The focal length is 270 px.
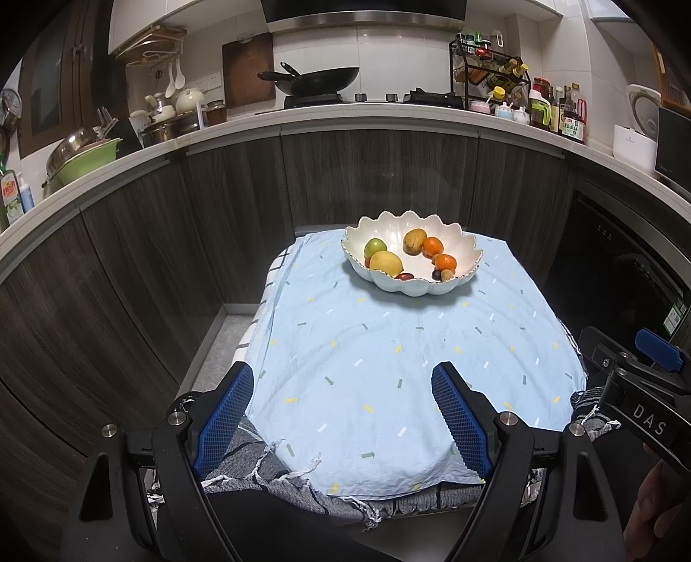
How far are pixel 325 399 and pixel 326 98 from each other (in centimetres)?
92.7

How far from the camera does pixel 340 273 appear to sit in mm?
540

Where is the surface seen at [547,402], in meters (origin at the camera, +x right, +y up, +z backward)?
(0.292, -0.154, -0.269)

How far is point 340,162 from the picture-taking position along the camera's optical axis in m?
0.714

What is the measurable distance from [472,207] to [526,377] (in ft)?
2.051

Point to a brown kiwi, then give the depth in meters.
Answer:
[413, 241], 0.568 meters

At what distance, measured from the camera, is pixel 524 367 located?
324mm

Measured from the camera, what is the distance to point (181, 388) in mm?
774

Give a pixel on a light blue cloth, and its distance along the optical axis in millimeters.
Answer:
[389,346], 389 millimeters

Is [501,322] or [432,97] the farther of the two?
[432,97]

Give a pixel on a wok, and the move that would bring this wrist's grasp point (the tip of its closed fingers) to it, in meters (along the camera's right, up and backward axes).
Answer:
(315, 82), offset (-0.092, 0.772, -0.579)

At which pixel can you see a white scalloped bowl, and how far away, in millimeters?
(464, 242), 531 millimeters

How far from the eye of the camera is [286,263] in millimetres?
577

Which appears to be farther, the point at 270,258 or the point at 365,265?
the point at 270,258

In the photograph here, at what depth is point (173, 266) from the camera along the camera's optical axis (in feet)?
2.484

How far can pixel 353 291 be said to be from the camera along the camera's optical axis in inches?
19.48

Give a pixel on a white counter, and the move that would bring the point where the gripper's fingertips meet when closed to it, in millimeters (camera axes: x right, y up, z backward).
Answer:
[346, 117], offset (11, 526, -492)

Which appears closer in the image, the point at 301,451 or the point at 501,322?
the point at 301,451

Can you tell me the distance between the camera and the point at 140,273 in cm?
59.7

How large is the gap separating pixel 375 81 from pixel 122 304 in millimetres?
1327

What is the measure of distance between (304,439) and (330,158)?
71.3cm

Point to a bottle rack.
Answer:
(488, 74)

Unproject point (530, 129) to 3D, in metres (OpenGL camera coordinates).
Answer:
(0.574, 0.499, -0.538)
